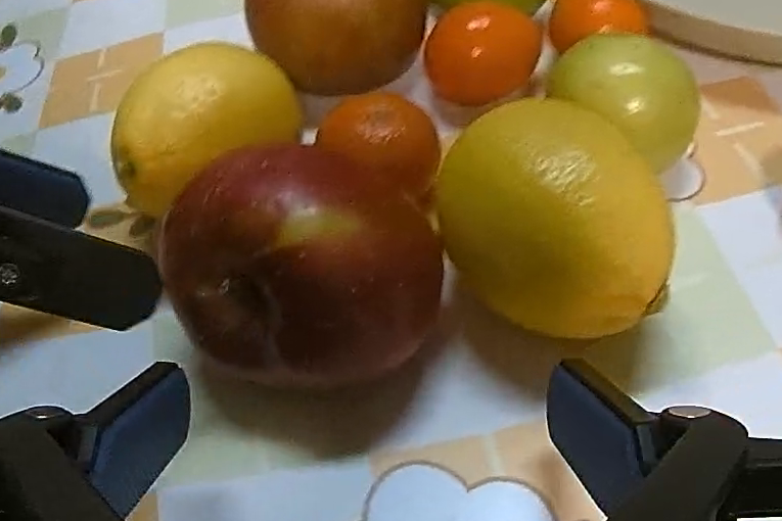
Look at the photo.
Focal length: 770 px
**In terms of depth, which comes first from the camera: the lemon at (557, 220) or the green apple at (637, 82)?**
The lemon

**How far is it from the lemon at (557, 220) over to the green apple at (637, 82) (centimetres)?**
About 6.8 centimetres

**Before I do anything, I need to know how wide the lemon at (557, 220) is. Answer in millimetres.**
About 62 millimetres

